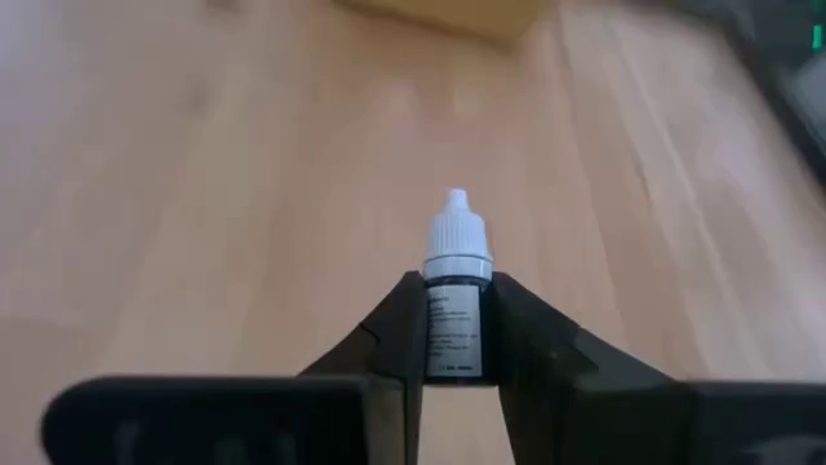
Prompt: I'm wondering whether the white cap located at [457, 251] is less wide than 3.1 cm.
A) Yes
B) No
Response: A

Prompt: How far off is the white cap located at [457, 251] from whoever took this picture?
A) 10 cm
B) 18 cm
Response: A

